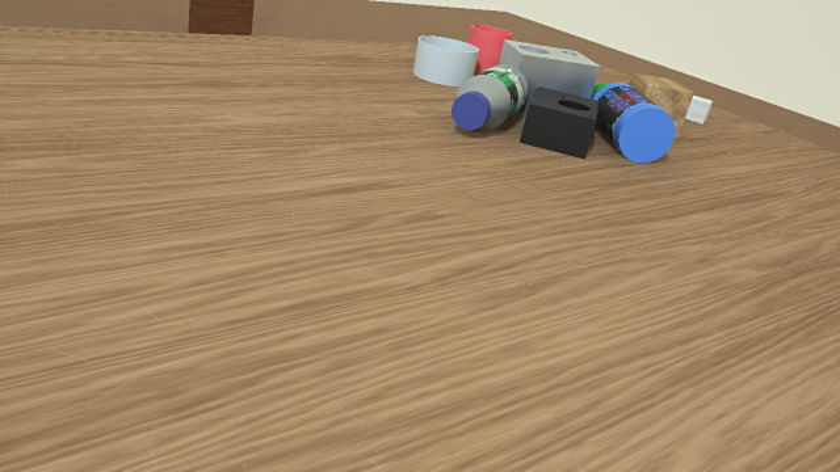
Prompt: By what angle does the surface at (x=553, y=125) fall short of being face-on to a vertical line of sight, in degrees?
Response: 90

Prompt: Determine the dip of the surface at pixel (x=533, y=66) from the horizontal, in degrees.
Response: 90

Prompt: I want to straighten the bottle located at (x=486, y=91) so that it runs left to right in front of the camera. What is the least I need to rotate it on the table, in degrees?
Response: 69

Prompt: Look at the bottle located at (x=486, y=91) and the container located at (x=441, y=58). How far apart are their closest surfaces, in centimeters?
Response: 7

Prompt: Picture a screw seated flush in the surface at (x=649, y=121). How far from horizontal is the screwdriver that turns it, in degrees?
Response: 0

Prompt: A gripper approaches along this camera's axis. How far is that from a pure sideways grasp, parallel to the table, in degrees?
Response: 25

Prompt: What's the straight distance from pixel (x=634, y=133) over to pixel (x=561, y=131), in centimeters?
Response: 7

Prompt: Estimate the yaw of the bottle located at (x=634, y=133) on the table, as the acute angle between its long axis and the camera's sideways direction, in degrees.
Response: 85

